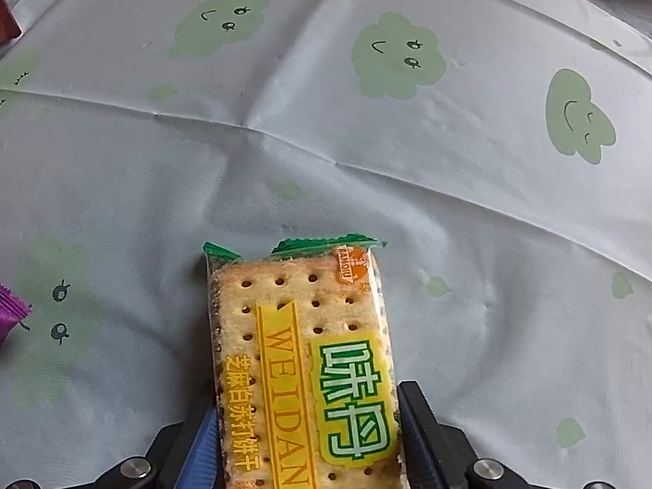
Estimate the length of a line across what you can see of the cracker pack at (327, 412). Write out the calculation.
Actual span ≈ 4.6 cm
Opposite edges: (221, 425), (396, 405)
Span in the image = √((396 − 221)² + (425 − 405)²) = 176 px
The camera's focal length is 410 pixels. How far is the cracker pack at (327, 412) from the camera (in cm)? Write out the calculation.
Depth = focal length × actual span / span in the image = 410 × 4.6 / 176 = 10.7 cm
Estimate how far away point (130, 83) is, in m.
0.160
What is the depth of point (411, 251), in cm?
13.6
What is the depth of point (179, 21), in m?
0.175
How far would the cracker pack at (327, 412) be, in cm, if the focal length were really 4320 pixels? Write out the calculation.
Depth = focal length × actual span / span in the image = 4320 × 4.6 / 176 = 112.9 cm
